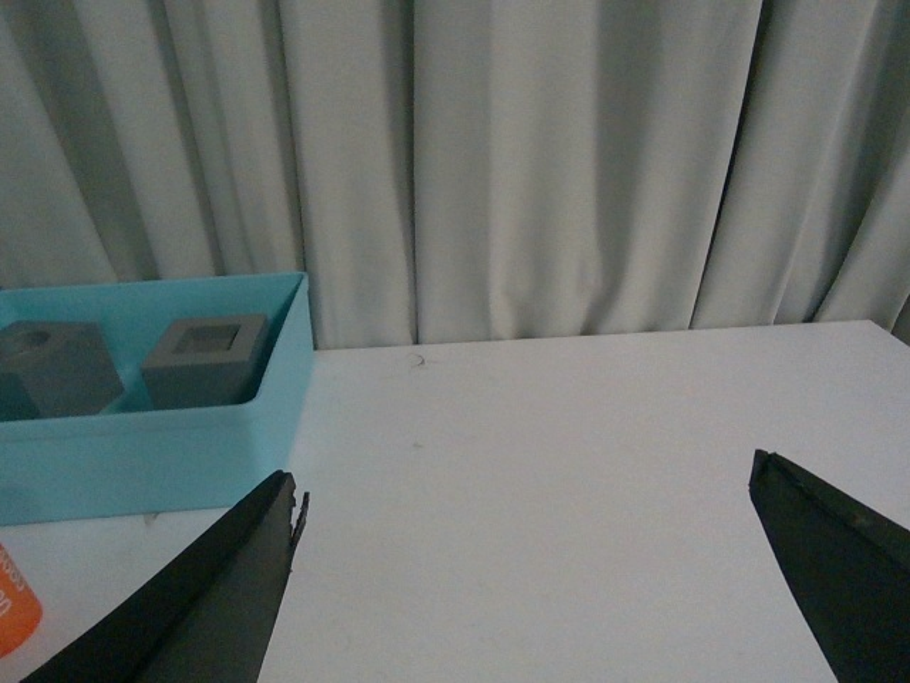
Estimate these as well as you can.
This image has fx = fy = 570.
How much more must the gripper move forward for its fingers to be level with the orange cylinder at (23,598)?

14.9 cm.

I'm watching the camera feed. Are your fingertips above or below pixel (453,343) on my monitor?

Below.

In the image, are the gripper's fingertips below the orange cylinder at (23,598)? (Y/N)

N.

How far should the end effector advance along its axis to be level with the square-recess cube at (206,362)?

32.9 cm.

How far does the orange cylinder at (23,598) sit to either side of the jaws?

Left by 27.9 cm.

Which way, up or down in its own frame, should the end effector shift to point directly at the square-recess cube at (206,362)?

Down.

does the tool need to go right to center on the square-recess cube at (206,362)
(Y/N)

N.

